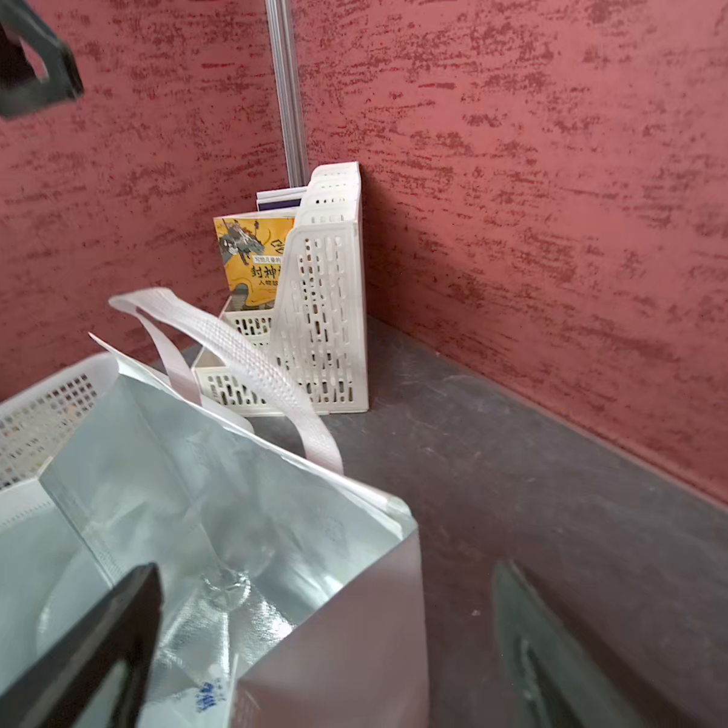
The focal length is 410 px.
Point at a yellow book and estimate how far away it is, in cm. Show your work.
Location: (253, 233)
Edge pixels: (254, 212), (264, 307)
Apparent size = sqrt((264 - 254)^2 + (307 - 212)^2) = 96 px
Physical size: about 15.5 cm
Depth = focal length * physical size / apparent size = 410 * 15.5 / 96 = 66.2 cm
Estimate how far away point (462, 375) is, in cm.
66.6
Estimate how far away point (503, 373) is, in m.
0.653
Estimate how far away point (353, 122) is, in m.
0.711
